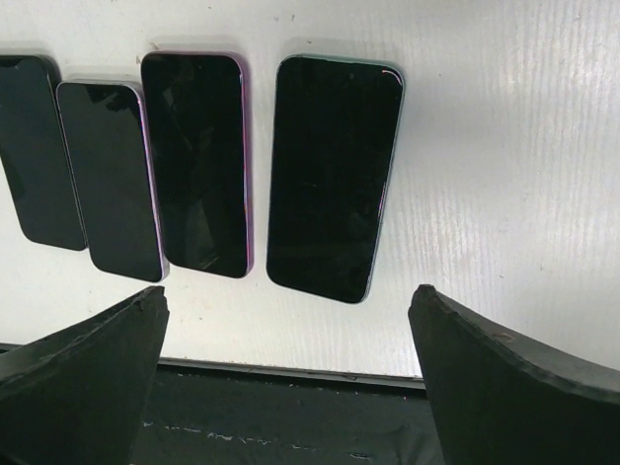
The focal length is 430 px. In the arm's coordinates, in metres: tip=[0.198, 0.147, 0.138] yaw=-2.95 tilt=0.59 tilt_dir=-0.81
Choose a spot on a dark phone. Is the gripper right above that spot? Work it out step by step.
Dark phone: pixel (18, 78)
Going straight down, the gripper lands at: (360, 197)
Error right in the picture ≈ -0.254 m
Error up in the picture ≈ 0.066 m
Picture right, in the arm's axes = (cos(yaw), sin(yaw)) = (cos(-2.95), sin(-2.95)) = (-0.982, -0.190)
Picture up, in the arm's axes = (-sin(yaw), cos(yaw)) = (0.190, -0.982)
Move = error right * picture right + error up * picture up = -0.254 * (-0.982, -0.190) + 0.066 * (0.190, -0.982) = (0.262, -0.017) m
Goal = tip + move = (0.198, 0.147) + (0.262, -0.017) = (0.460, 0.130) m
Length of the move = sqrt(0.262^2 + (-0.017)^2) = 0.263 m
Lined up (within 0.02 m)? 0.263 >= 0.02, so no
